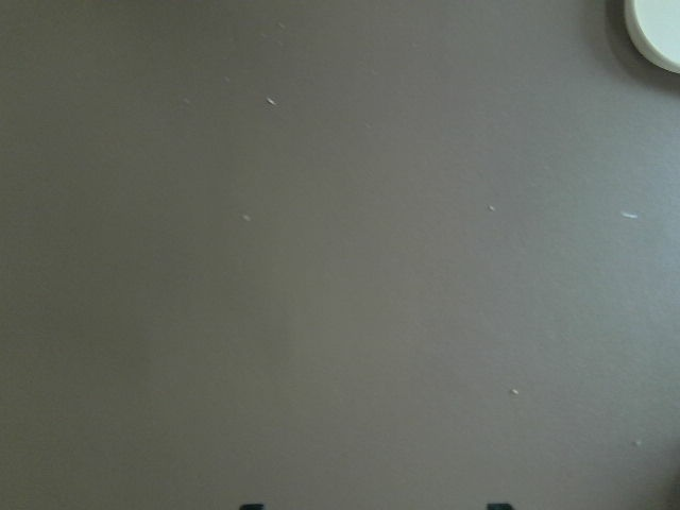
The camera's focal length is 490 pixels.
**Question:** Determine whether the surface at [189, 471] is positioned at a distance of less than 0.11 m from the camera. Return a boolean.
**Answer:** False

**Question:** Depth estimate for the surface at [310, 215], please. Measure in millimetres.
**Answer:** 246 mm

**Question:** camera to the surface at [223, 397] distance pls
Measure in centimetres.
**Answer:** 22.7 cm

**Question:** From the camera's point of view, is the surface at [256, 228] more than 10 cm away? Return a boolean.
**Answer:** True

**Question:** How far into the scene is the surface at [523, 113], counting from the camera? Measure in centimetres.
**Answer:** 28.1 cm

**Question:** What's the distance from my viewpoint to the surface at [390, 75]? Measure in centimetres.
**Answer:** 26.5 cm

